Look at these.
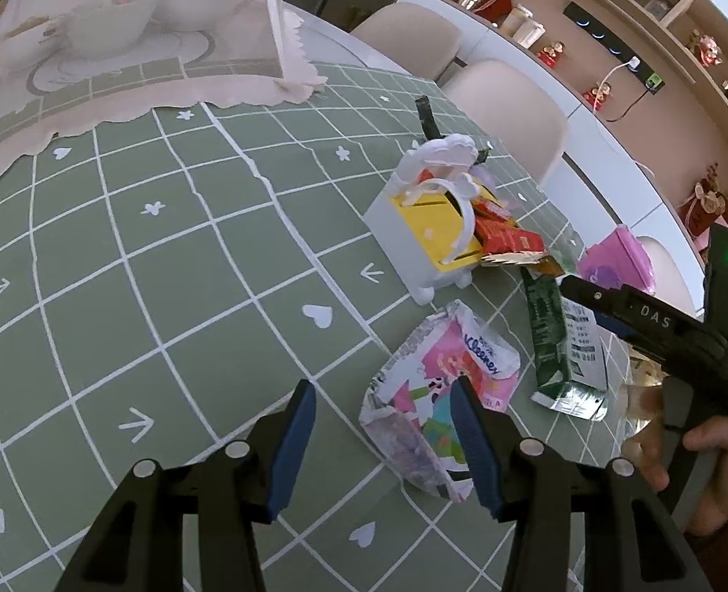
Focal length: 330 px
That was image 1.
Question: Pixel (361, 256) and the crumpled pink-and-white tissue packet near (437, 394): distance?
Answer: Around 9 cm.

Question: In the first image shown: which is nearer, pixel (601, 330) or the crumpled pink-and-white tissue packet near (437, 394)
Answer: Going with the crumpled pink-and-white tissue packet near (437, 394).

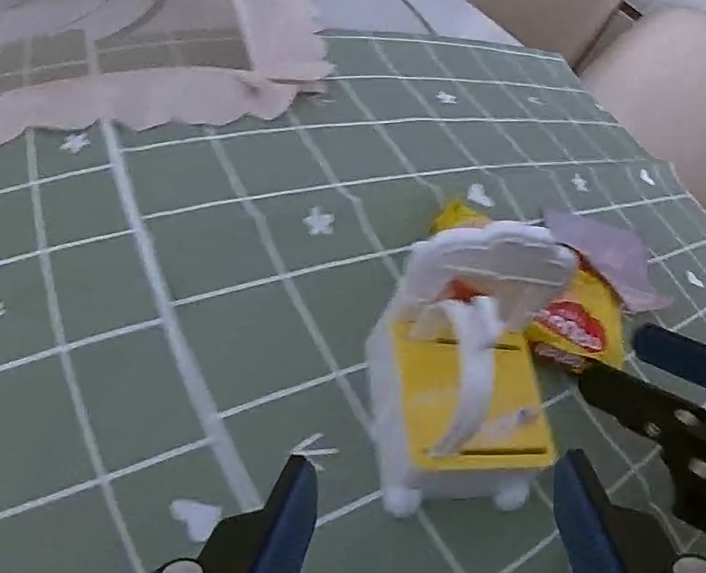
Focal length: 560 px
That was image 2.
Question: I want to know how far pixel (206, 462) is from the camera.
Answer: 17 cm or so.

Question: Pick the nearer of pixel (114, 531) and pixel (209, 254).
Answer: Pixel (114, 531), it seems.

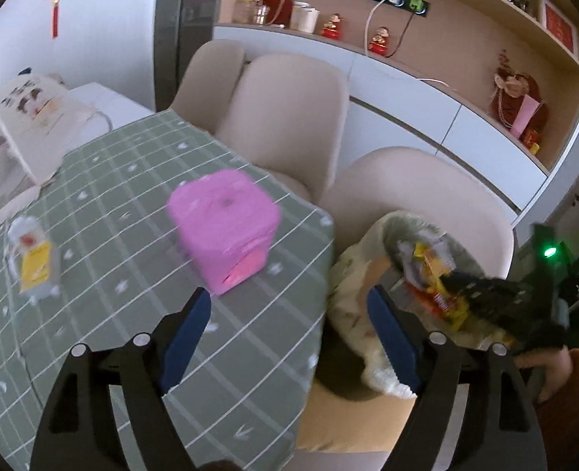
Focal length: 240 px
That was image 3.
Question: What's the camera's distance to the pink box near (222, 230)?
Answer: The camera is 17 cm from the pink box near (222, 230).

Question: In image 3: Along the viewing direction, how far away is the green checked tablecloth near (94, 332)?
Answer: Roughly 17 cm.

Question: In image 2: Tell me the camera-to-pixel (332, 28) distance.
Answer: Pixel (332, 28) sits about 39 cm away.

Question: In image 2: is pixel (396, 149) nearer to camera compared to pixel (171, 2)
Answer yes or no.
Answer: yes

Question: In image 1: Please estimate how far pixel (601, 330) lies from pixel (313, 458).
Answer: I get 36 cm.

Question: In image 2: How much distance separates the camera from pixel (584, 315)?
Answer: Approximately 25 cm.

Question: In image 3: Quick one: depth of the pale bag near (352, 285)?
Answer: About 25 cm.

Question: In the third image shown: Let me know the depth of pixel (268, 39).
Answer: Roughly 82 cm from the viewpoint.

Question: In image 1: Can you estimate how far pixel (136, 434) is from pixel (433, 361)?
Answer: Somewhere around 14 cm.

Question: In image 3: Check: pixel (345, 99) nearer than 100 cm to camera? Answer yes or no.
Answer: yes

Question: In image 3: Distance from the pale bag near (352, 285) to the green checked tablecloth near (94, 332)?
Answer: Looks like 28 cm.

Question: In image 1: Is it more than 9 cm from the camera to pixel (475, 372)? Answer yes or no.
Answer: yes

